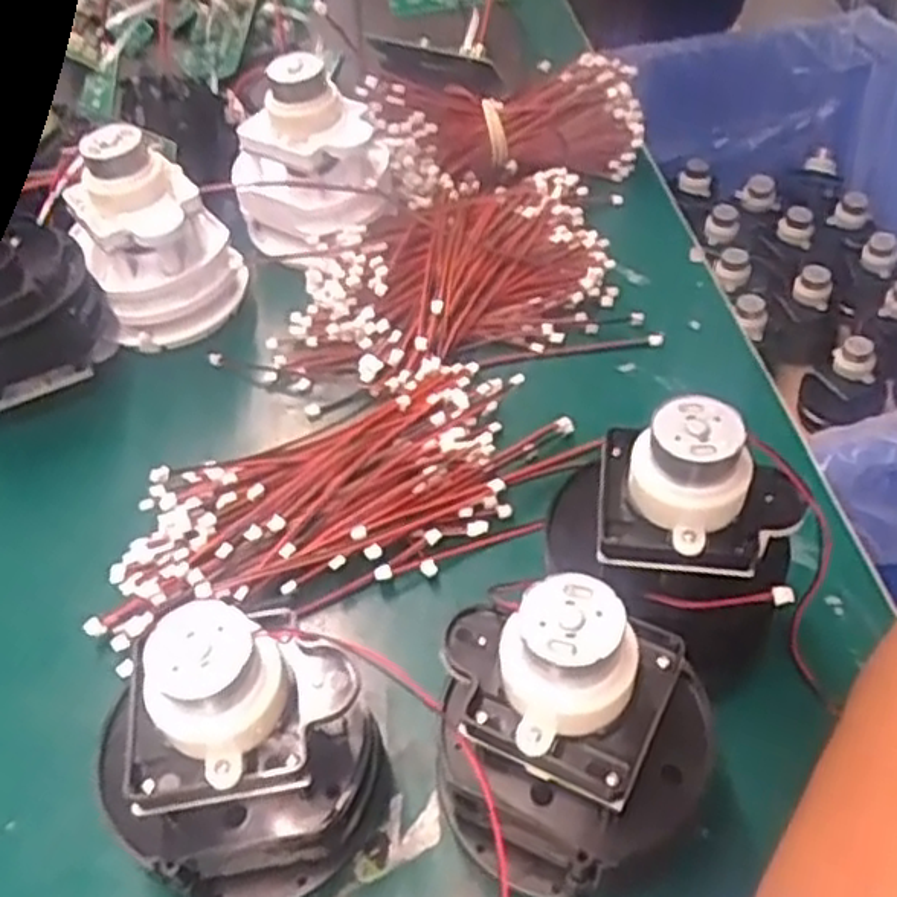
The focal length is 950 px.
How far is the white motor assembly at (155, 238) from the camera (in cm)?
38.9
